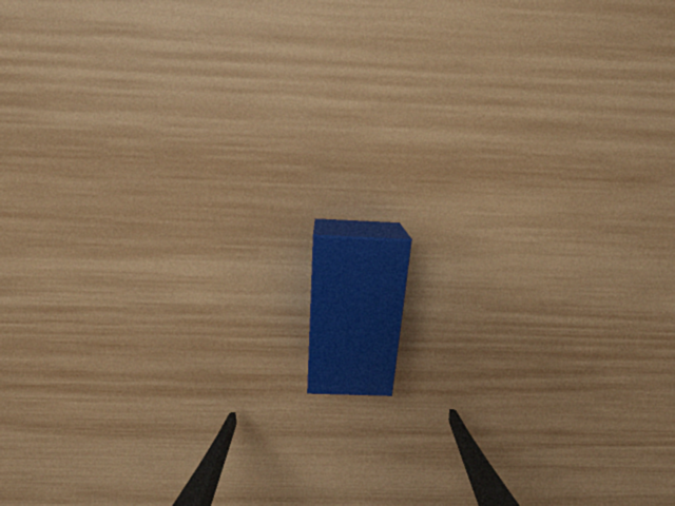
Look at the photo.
Operator: Now find how far pixel [378, 501] is from the block seen at [357, 306].
1. 20.5 centimeters
2. 11.7 centimeters
Robot: 2
Operator: For this photo, is the block seen at [357, 306] or pixel [378, 501] closer to the camera?
1. pixel [378, 501]
2. the block seen at [357, 306]
Robot: 2
Operator: How distant is pixel [173, 101] from pixel [444, 11]?
1. 8.8 centimeters
2. 15.4 centimeters
Robot: 1
Operator: I want to know how far pixel [89, 121] is from the camera.
1. 21.8 centimeters
2. 40.3 centimeters
3. 11.8 centimeters
Robot: 3
Operator: Could you estimate how far pixel [365, 469] is from the camera?
1. 33.7 centimeters
2. 8.5 centimeters
3. 67.0 centimeters
4. 16.9 centimeters
Robot: 4
Operator: How far is pixel [365, 469] away from pixel [89, 121]?
1. 17.6 centimeters
2. 7.4 centimeters
3. 11.4 centimeters
4. 4.8 centimeters
Robot: 1
